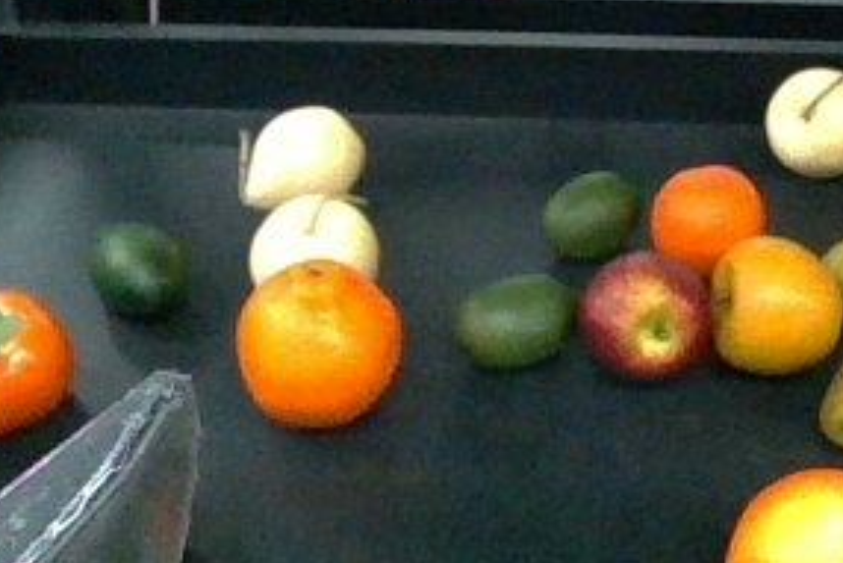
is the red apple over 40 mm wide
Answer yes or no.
Yes
